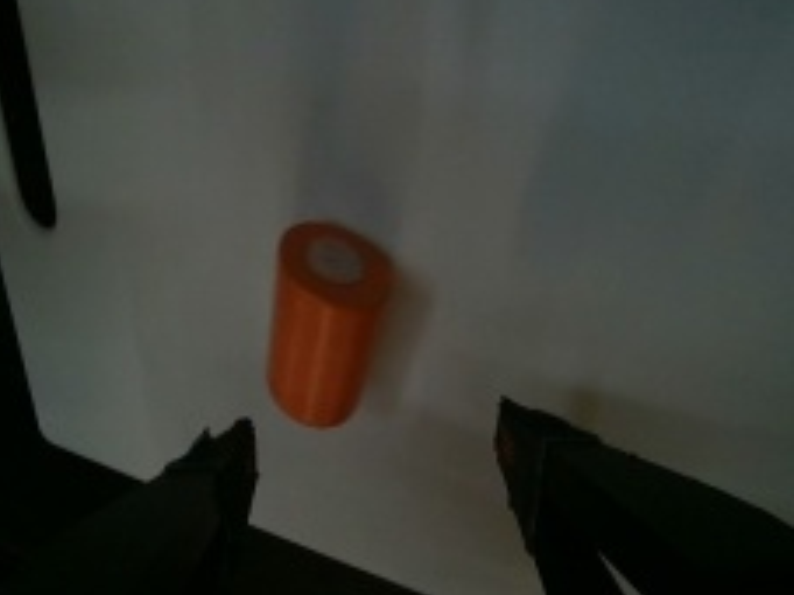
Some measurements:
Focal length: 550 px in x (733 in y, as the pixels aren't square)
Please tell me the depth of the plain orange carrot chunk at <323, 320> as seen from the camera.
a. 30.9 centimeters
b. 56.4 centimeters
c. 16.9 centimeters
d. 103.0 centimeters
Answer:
c.
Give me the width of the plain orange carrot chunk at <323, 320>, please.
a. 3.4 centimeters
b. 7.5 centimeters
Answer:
a.
